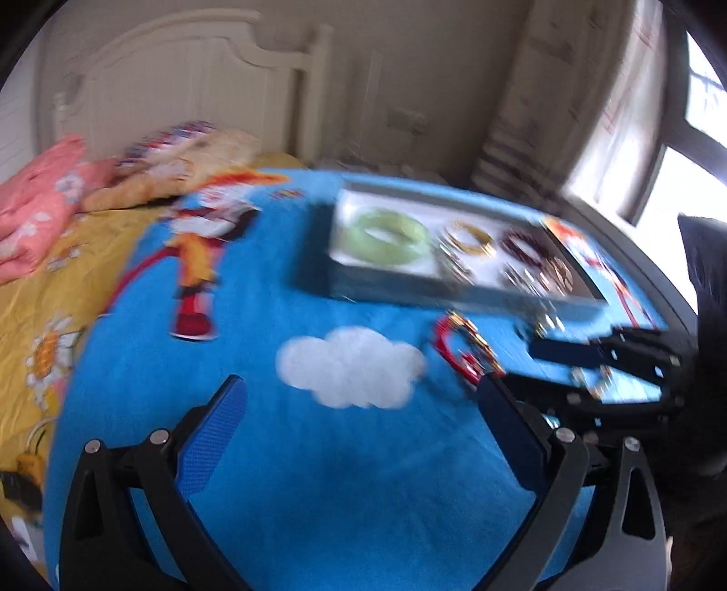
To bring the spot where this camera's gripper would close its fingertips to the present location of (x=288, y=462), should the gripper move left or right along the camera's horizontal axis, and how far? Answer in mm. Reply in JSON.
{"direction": "left", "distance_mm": 36}

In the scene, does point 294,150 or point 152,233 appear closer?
point 152,233

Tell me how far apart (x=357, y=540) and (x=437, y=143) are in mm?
1228

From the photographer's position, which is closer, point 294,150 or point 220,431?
point 220,431

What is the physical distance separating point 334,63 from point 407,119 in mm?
371

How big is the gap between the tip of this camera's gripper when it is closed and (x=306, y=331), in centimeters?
6.2

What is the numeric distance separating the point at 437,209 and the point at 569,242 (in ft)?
1.00

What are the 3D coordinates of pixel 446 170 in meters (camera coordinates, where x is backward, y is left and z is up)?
(-1.088, -0.365, 0.560)

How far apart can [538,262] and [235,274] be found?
12.82 inches

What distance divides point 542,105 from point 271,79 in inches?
37.47

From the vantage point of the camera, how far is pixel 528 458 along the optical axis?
0.06 metres

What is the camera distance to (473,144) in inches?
39.57

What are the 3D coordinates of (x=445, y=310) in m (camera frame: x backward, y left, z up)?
(-0.213, -0.065, -0.009)

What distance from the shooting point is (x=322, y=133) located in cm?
95.5

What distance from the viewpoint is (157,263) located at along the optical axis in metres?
0.20

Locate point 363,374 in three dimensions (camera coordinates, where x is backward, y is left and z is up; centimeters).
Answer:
(-16.2, -0.1, -4.5)

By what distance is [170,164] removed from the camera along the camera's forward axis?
1.974 feet

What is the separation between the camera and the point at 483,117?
3.006ft

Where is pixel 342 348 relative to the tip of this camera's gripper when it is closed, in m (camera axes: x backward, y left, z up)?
(-0.043, 0.012, 0.004)

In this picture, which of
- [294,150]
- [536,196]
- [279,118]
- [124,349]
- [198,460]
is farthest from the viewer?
[294,150]

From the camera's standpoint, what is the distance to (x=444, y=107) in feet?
2.95

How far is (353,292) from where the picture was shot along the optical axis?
7.82 inches

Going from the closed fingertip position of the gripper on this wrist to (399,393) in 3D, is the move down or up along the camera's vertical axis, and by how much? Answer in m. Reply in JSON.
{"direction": "down", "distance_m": 0.020}

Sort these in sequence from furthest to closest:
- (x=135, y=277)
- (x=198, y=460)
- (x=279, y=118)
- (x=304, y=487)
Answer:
(x=279, y=118) → (x=135, y=277) → (x=304, y=487) → (x=198, y=460)

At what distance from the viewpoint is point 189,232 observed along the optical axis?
241 mm

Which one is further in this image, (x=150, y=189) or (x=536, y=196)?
(x=536, y=196)

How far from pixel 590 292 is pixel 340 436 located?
305mm
